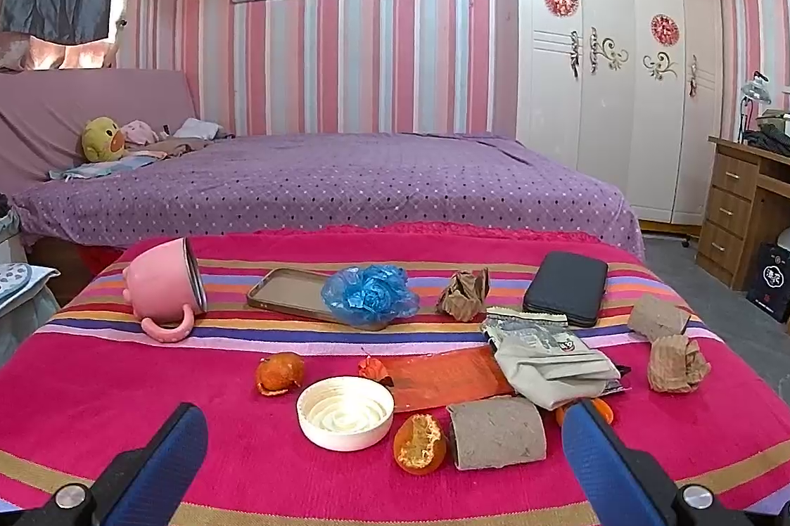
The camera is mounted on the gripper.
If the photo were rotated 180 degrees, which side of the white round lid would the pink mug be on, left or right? right
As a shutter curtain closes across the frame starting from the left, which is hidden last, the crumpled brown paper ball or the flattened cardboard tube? the crumpled brown paper ball
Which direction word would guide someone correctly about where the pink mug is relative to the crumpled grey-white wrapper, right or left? left
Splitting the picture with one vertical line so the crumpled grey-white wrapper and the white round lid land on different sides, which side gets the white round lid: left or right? left
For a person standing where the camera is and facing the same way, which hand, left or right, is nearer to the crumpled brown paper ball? right
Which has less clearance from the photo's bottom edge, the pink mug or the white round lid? the white round lid
